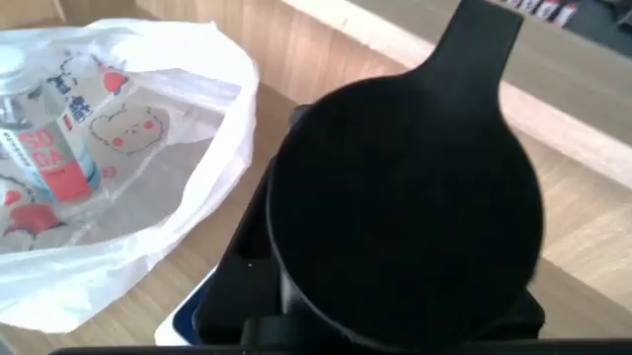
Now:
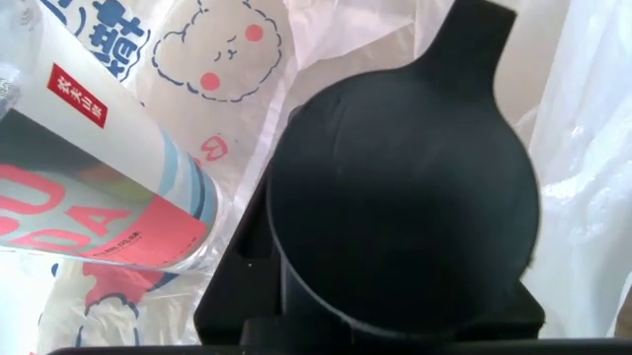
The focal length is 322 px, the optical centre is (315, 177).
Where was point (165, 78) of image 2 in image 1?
[94, 135]
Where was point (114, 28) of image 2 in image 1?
[77, 106]
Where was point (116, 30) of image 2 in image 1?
[78, 107]
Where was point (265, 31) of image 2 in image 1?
[154, 125]
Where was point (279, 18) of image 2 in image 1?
[164, 121]
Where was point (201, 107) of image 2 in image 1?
[109, 152]
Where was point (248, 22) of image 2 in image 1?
[147, 119]
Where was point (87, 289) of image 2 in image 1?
[9, 223]
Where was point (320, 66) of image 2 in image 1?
[178, 146]
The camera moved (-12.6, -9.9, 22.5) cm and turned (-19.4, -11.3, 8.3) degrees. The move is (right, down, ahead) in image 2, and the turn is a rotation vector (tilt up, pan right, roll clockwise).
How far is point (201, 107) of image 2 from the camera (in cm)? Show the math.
In image 1: (109, 152)
Lens distortion: small
With the camera's turn undone = (109, 152) rotated by (19.4, 11.3, -8.3) degrees = (170, 70)
Shift in y = 70 − 107 = -37 px
Pixels from centre = 70 − 177 = -107 px
Depth = (focal length × move down − pixels from centre × move ahead) / shift = (322 × (-9.9) − (-107) × 22.5) / (-37) = (-3187.8 − (-2407.5)) / (-37) = -780.3 / (-37) = 21.1 cm
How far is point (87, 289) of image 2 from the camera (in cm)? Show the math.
In image 1: (9, 223)
Lens distortion: small
With the camera's turn undone = (9, 223) rotated by (19.4, 11.3, -8.3) degrees = (115, 148)
Shift in y = 148 − 289 = -141 px
Pixels from centre = 148 − 177 = -29 px
Depth = (focal length × move down − pixels from centre × move ahead) / shift = (322 × (-9.9) − (-29) × 22.5) / (-141) = (-3187.8 − (-652.5)) / (-141) = -2535.3 / (-141) = 18.0 cm
